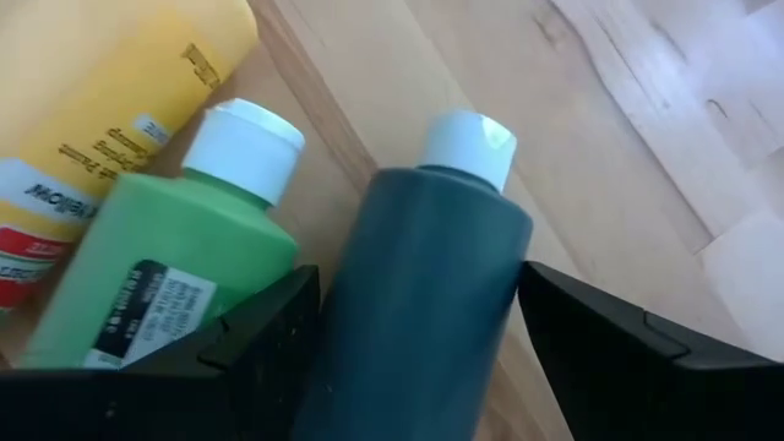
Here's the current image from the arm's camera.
> Facing the camera, which way do I nudge the white cap near <246, 147> so it gets nearer the yellow paint bottle near <118, 63>, my right or left?
right
> If the image were flipped vertically, which would be further left, the yellow paint bottle near <118, 63> or the white cap near <246, 147>?
the yellow paint bottle
> If you crop this photo a little at a time from the top edge, which of the yellow paint bottle near <118, 63> or the white cap near <246, 147> gets cut off first?
the yellow paint bottle
